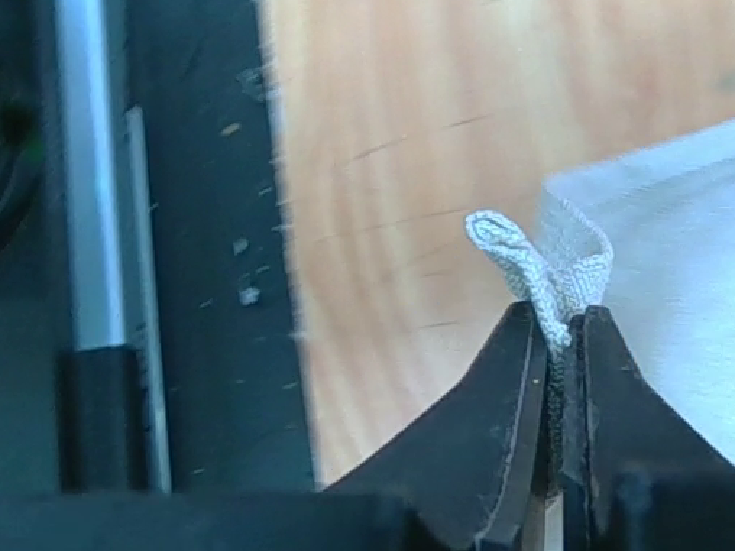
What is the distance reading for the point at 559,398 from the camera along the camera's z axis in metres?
0.10

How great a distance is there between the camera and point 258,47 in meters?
0.23

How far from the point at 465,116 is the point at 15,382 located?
11.2cm

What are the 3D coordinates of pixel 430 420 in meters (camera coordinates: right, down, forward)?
(0.007, 0.015, 0.099)

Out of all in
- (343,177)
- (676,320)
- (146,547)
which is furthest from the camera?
(343,177)

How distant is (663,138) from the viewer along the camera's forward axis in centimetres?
20.8

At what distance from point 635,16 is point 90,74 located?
0.13 metres

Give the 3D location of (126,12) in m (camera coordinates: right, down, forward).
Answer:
(-0.059, -0.067, 0.247)

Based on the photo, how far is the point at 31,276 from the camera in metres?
0.22

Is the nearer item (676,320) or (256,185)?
(676,320)

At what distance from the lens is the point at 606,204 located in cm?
20.6

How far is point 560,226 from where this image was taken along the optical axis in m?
0.21

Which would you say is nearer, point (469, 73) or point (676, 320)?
point (676, 320)

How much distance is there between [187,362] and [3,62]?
3.16 inches

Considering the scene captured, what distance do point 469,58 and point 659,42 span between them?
0.151 feet

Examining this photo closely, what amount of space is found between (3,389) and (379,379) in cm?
7.7

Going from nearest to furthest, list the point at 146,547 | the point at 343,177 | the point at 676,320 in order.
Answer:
the point at 146,547 < the point at 676,320 < the point at 343,177

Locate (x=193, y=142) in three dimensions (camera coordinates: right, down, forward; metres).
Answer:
(-0.040, -0.032, 0.235)

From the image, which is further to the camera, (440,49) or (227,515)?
(440,49)

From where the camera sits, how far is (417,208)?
215 millimetres

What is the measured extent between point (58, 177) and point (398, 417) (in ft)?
0.31

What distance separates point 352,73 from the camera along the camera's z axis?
226 millimetres

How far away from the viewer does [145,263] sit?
0.771 feet
